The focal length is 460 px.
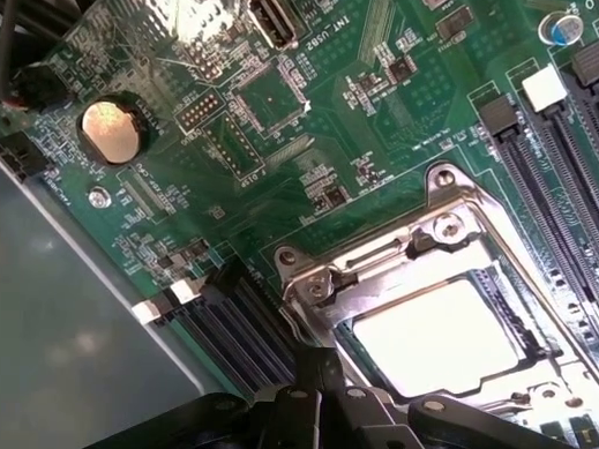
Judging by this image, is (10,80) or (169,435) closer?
(169,435)

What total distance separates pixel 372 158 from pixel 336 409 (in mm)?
69

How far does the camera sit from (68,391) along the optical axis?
13.8 centimetres

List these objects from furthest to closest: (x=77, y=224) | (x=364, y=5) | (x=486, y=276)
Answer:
(x=77, y=224) → (x=486, y=276) → (x=364, y=5)

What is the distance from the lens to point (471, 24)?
0.369ft

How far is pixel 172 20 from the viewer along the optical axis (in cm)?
12.5

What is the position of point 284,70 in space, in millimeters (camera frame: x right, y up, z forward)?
(-4, 42, 126)

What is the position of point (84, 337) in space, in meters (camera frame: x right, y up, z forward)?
(-0.073, -0.039, 0.150)

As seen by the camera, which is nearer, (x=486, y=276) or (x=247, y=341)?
(x=486, y=276)

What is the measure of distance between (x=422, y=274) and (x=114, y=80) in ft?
0.36

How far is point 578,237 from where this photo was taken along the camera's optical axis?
5.06 inches

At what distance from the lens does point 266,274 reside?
0.16 meters

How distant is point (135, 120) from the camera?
0.14 metres

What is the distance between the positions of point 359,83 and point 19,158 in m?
0.11

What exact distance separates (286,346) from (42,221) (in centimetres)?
9.9

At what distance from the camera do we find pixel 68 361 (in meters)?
0.14

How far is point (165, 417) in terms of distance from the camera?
96 mm

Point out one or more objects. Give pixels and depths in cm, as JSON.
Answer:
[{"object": "round brassy coin battery", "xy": [114, 133], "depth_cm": 13.9}, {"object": "large green circuit board", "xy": [394, 147], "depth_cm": 13.0}]
